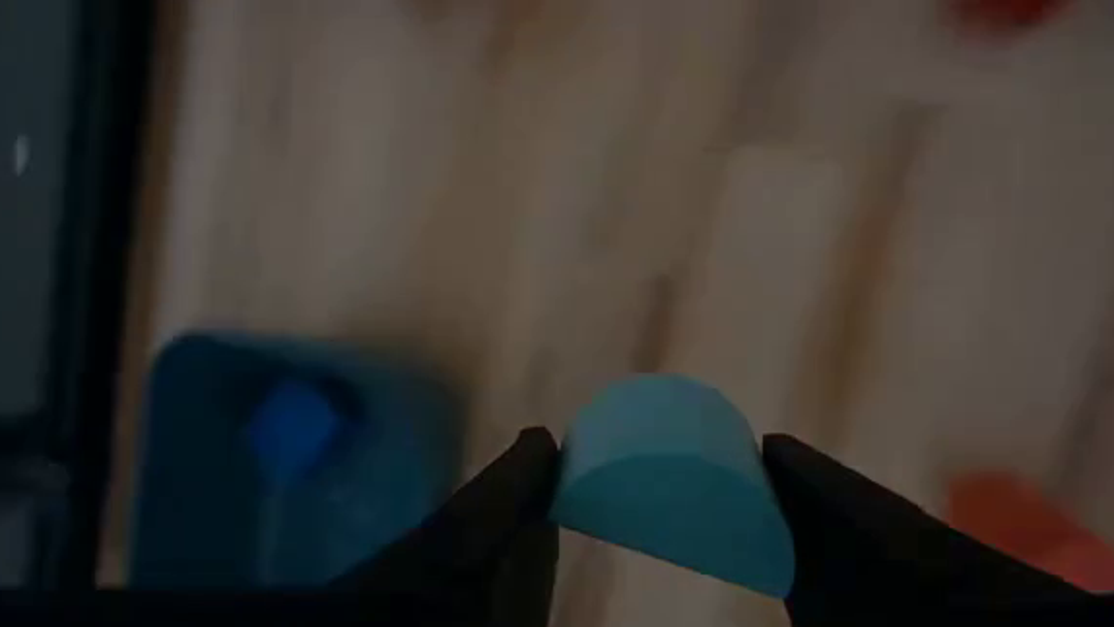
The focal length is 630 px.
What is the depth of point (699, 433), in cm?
8.7
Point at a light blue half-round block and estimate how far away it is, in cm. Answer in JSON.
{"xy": [670, 482], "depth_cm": 8.2}
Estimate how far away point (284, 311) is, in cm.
27.2
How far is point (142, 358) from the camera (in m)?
0.292
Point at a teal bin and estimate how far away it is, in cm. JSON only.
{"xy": [295, 484], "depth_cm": 27.5}
